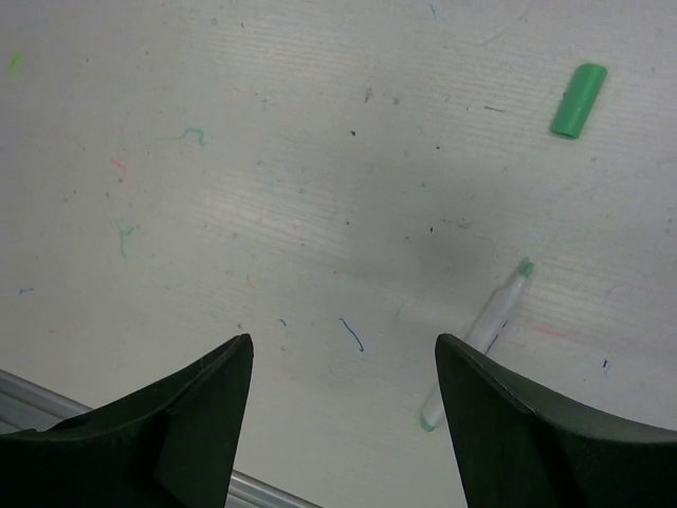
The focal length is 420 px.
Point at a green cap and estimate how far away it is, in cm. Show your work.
Location: (586, 82)
Endpoints: (565, 93), (591, 105)
Span in pixels = √((591 - 565)² + (105 - 93)²) = 29 px
Physical span ≈ 1.2 cm
Distance from the camera = focal length × physical span / span in pixels = 420 × 1.2 / 29 = 17.4 cm
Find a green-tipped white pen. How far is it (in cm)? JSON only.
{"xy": [501, 306], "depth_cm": 22.1}
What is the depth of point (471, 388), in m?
0.10
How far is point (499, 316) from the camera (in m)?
0.22
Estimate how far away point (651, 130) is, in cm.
18.4
